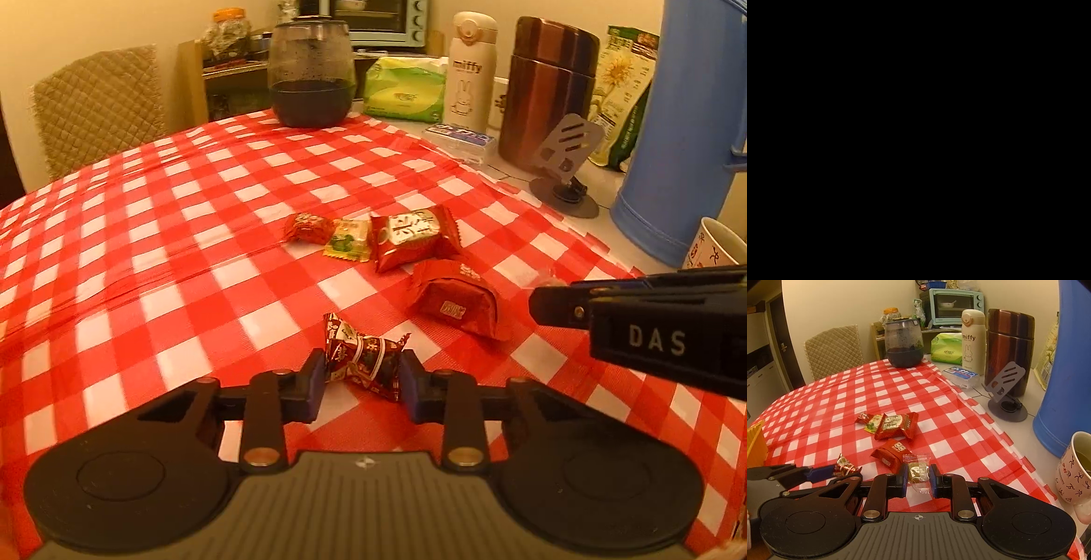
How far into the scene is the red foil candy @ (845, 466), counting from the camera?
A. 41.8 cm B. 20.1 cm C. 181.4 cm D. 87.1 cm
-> B. 20.1 cm
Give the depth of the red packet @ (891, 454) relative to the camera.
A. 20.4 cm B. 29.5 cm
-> A. 20.4 cm
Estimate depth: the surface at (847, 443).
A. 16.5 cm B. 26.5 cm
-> B. 26.5 cm
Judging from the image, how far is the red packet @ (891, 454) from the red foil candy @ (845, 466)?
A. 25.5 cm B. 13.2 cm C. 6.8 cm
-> C. 6.8 cm
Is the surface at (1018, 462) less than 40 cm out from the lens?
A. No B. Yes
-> B. Yes
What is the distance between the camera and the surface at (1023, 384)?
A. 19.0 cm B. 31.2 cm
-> B. 31.2 cm
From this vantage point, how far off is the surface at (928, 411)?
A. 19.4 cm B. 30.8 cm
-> B. 30.8 cm
